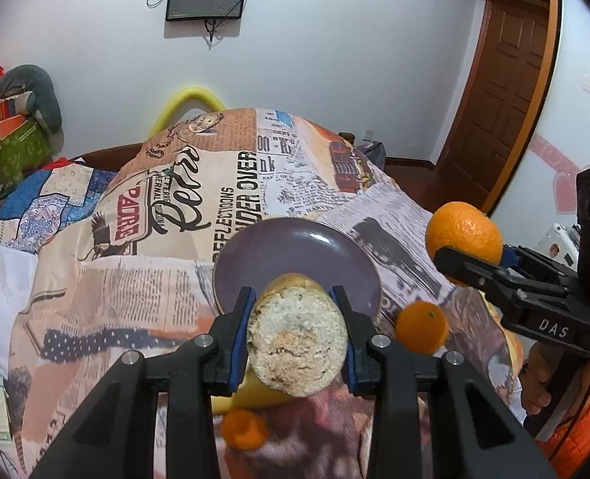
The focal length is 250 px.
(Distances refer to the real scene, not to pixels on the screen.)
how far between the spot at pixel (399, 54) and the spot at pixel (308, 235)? ~177 centimetres
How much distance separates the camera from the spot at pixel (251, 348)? ~9 centimetres
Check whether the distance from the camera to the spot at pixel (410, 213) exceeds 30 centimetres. yes
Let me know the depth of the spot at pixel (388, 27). ~114 centimetres
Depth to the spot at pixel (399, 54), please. ~131 centimetres
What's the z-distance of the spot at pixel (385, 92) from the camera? ~153 centimetres
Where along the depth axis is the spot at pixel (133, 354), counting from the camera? ~6 centimetres
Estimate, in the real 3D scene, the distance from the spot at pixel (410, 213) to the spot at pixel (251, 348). ~44 centimetres
